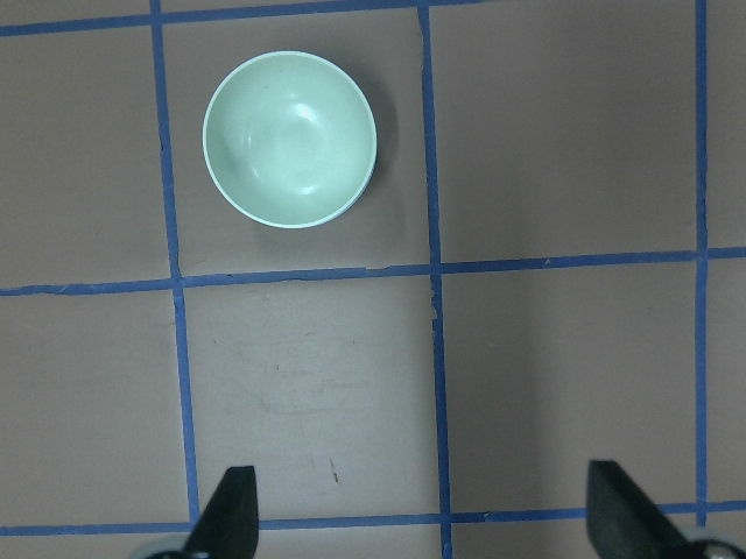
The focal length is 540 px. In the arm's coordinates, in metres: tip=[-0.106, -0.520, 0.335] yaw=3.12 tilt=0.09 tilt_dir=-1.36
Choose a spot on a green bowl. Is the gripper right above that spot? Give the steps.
Green bowl: pixel (288, 131)
Where the gripper would land: (400, 332)
Error right in the image ≈ -0.097 m
Error up in the image ≈ 0.184 m
Image right, in the arm's axes = (cos(yaw), sin(yaw)) = (cos(3.12), sin(3.12)) = (-1.000, 0.022)
Image up, in the arm's axes = (-sin(yaw), cos(yaw)) = (-0.022, -1.000)
Move = error right × image right + error up × image up = -0.097 × (-1.000, 0.022) + 0.184 × (-0.022, -1.000) = (0.093, -0.186) m
New position = tip + move = (-0.106, -0.520) + (0.093, -0.186) = (-0.013, -0.706) m
Length of the move = √(0.093² + (-0.186)²) = 0.208 m
Lined up (within 0.02 m)? 0.208 ≥ 0.02, so no
